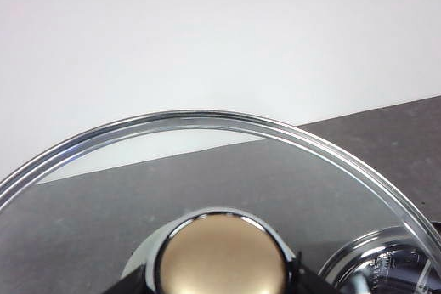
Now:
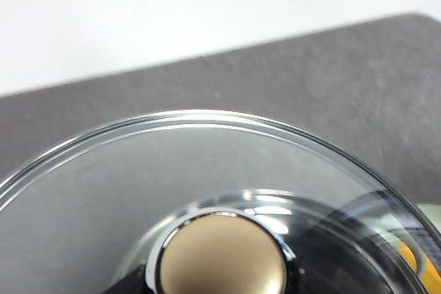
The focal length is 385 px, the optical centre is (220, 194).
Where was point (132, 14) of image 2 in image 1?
[319, 75]
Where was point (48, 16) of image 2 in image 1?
[254, 81]
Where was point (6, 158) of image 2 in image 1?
[212, 188]
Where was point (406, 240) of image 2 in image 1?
out of view
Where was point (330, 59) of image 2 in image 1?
out of view
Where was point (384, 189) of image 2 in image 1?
out of view
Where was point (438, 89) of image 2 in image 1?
out of view
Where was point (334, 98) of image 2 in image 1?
out of view
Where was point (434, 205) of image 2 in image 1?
out of view
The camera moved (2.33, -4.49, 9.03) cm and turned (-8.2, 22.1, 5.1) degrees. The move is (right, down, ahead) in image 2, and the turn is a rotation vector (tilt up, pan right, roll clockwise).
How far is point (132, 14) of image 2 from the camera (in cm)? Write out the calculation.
In image 1: (319, 75)
Lens distortion: small
Corrected for the turn = (319, 75) rotated by (8.2, -22.1, -5.1) degrees = (155, 12)
Shift in x = 155 - 132 = 23 px
Pixels from centre = 155 - 220 = -65 px
Depth = (focal length * move right - pixels from centre * move ahead) / shift = (385 * 2.33 - (-65) * 9.03) / 23 = (897.05 - (-586.95)) / 23 = 1484 / 23 = 64.5 cm
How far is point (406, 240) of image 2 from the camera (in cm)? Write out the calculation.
In image 1: out of view, so can't triangulate
Depth by eye ≈ 16.5 cm
